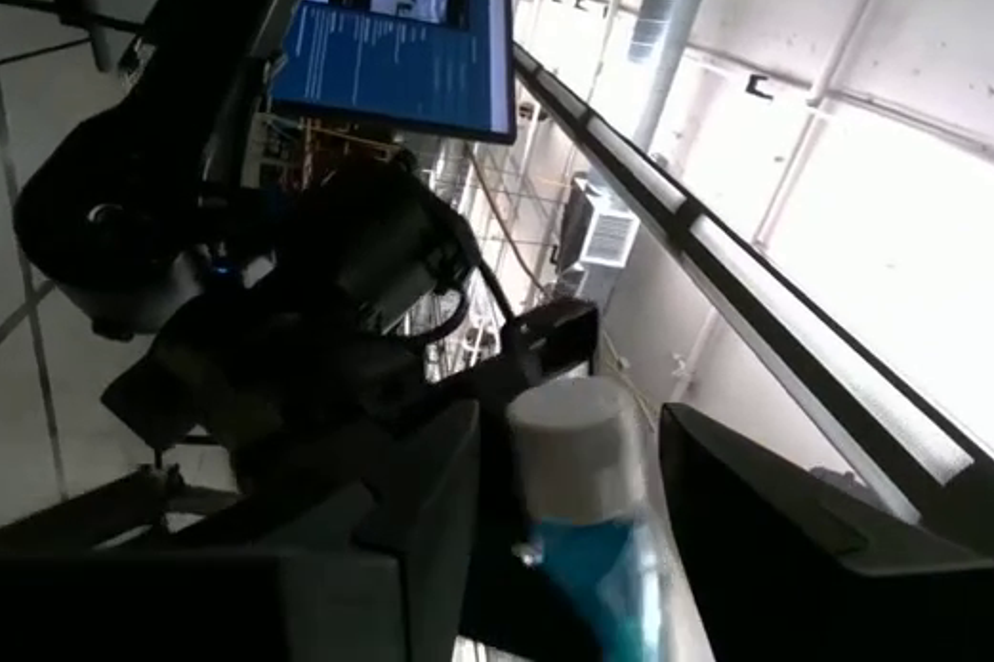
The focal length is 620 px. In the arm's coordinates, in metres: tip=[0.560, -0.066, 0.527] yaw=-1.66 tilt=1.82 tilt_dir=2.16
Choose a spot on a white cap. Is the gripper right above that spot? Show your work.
White cap: pixel (573, 420)
Going straight down, the gripper lands at: (571, 425)
Gap right in the image ~ -0.003 m
Gap up in the image ~ -0.001 m
Image right, in the arm's axes = (cos(yaw), sin(yaw)) = (cos(-1.66), sin(-1.66)) = (-0.089, -0.996)
Image up, in the arm's axes = (-sin(yaw), cos(yaw)) = (0.996, -0.089)
Move = gap right * image right + gap up * image up = -0.003 * (-0.089, -0.996) + (-0.001) * (0.996, -0.089) = (-0.001, 0.003) m
New position = tip + move = (0.560, -0.066) + (-0.001, 0.003) = (0.559, -0.063) m
Length of the move = sqrt((-0.001)**2 + 0.003**2) = 0.003 m
Lined up (within 0.02 m)? 0.003 < 0.02, so yes
